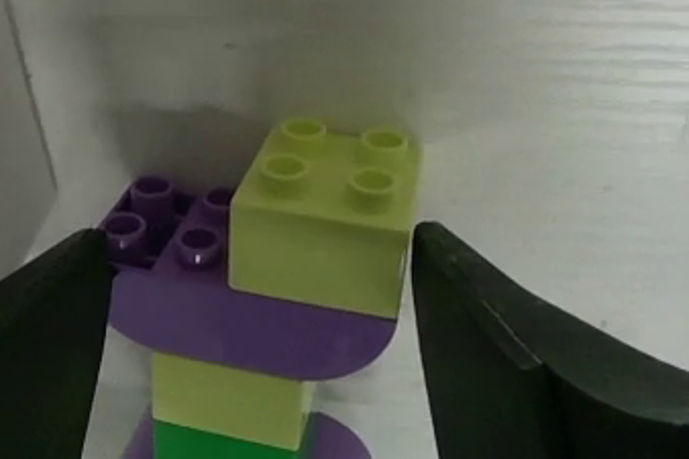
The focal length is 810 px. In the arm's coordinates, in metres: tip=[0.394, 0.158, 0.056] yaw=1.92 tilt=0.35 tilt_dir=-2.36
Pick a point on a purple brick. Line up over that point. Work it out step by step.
Purple brick: at (174, 300)
Where the gripper would land: (261, 242)
Offset right in the image ≈ -0.014 m
Offset up in the image ≈ -0.003 m
Image right, in the arm's axes = (cos(yaw), sin(yaw)) = (cos(1.92), sin(1.92)) = (-0.342, 0.940)
Image up, in the arm's axes = (-sin(yaw), cos(yaw)) = (-0.940, -0.342)
Move = offset right × image right + offset up × image up = -0.014 × (-0.342, 0.940) + (-0.003) × (-0.940, -0.342) = (0.008, -0.012) m
Goal = tip + move = (0.394, 0.158) + (0.008, -0.012) = (0.402, 0.146) m
Distance to move = √(0.008² + (-0.012)²) = 0.014 m
Lined up before the move (within 0.02 m)? 0.014 < 0.02, so yes
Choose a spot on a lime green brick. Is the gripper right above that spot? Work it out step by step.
Lime green brick: at (323, 209)
Where the gripper would land: (261, 242)
Offset right in the image ≈ 0.012 m
Offset up in the image ≈ 0.017 m
Image right, in the arm's axes = (cos(yaw), sin(yaw)) = (cos(1.92), sin(1.92)) = (-0.342, 0.940)
Image up, in the arm's axes = (-sin(yaw), cos(yaw)) = (-0.940, -0.342)
Move = offset right × image right + offset up × image up = 0.012 × (-0.342, 0.940) + 0.017 × (-0.940, -0.342) = (-0.020, 0.005) m
Goal = tip + move = (0.394, 0.158) + (-0.020, 0.005) = (0.374, 0.163) m
Distance to move = √((-0.020)² + 0.005²) = 0.021 m
Lined up (within 0.02 m)? 0.021 ≥ 0.02, so no
